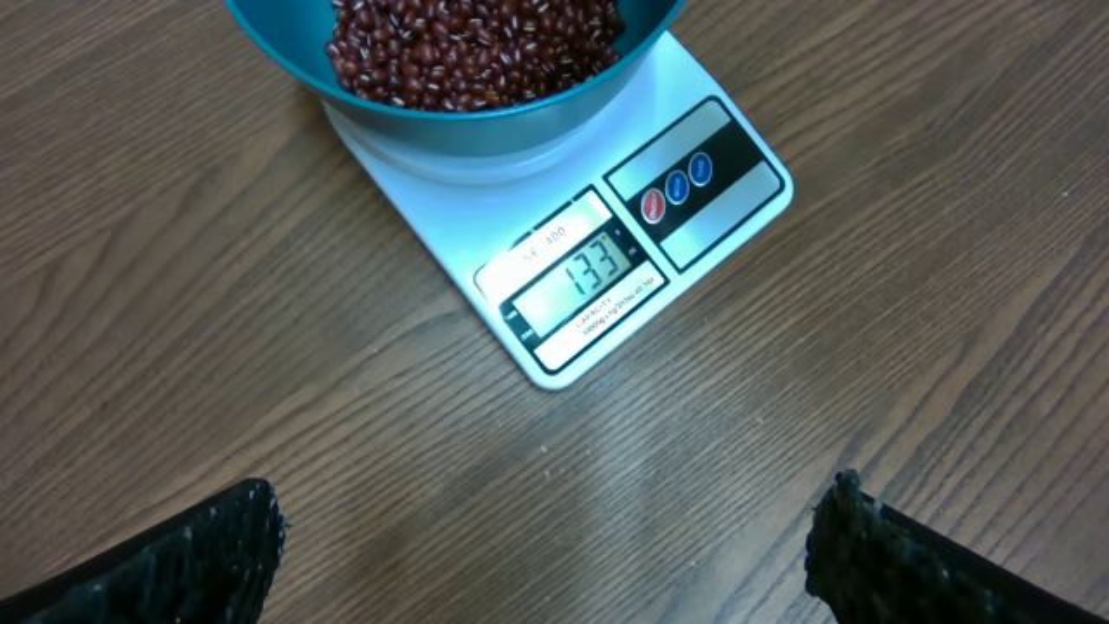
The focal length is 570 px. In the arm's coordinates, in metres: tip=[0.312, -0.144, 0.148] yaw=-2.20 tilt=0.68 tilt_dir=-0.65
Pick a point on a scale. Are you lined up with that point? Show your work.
Scale: pixel (576, 227)
Spot straight below the gripper: (549, 467)
Gap right in the image ≈ 0.010 m
Gap up in the image ≈ 0.103 m
Image right, in the arm's axes = (cos(yaw), sin(yaw)) = (cos(-2.20), sin(-2.20)) = (-0.589, -0.808)
Image up, in the arm's axes = (-sin(yaw), cos(yaw)) = (0.808, -0.589)
Move = gap right · image right + gap up · image up = 0.010 · (-0.589, -0.808) + 0.103 · (0.808, -0.589) = (0.077, -0.069) m
New position = tip + move = (0.312, -0.144) + (0.077, -0.069) = (0.389, -0.213) m
Distance to move = √(0.077² + (-0.069)²) = 0.103 m
Lined up (within 0.02 m)? 0.103 ≥ 0.02, so no
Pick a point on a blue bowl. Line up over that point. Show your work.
Blue bowl: pixel (286, 25)
Spot straight below the gripper: (549, 467)
Gap right in the image ≈ -0.098 m
Gap up in the image ≈ 0.159 m
Image right, in the arm's axes = (cos(yaw), sin(yaw)) = (cos(-2.20), sin(-2.20)) = (-0.589, -0.808)
Image up, in the arm's axes = (-sin(yaw), cos(yaw)) = (0.808, -0.589)
Move = gap right · image right + gap up · image up = -0.098 · (-0.589, -0.808) + 0.159 · (0.808, -0.589) = (0.186, -0.014) m
New position = tip + move = (0.312, -0.144) + (0.186, -0.014) = (0.498, -0.158) m
Distance to move = √(0.186² + (-0.014)²) = 0.187 m
Lined up to begin with (within 0.02 m)? 0.187 ≥ 0.02, so no
